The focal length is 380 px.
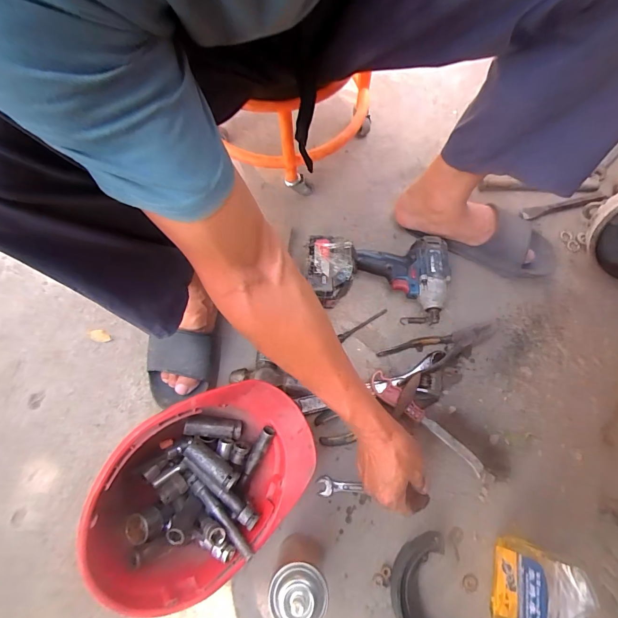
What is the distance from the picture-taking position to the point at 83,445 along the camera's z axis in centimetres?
57.9

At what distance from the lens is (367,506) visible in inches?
21.92

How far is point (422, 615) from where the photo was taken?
0.50 metres

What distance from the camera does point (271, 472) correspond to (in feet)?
1.74

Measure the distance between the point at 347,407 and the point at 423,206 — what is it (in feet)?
1.28

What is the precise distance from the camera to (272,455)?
20.81 inches

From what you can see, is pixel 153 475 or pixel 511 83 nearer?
pixel 511 83

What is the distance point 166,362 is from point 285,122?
432 mm

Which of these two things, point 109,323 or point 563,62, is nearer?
point 563,62

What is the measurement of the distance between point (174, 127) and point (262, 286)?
156 millimetres

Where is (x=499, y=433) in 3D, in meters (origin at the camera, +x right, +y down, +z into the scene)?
(0.291, 0.191, 0.591)

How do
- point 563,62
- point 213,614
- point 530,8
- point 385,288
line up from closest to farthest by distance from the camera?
point 530,8
point 563,62
point 213,614
point 385,288

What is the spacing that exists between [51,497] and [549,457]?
0.75 meters

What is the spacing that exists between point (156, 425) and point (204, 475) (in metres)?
0.12

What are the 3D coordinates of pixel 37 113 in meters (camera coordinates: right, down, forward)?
(-0.134, -0.096, 0.181)

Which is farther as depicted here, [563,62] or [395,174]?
[395,174]

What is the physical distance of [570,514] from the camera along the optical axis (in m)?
0.56

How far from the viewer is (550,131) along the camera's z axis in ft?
1.58

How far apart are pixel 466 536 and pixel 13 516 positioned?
0.66 metres

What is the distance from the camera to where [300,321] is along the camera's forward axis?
37.5cm

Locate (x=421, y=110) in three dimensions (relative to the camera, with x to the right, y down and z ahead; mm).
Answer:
(240, -427, 818)

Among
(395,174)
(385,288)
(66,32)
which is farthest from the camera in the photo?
(395,174)

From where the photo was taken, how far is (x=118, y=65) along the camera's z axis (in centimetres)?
18.7
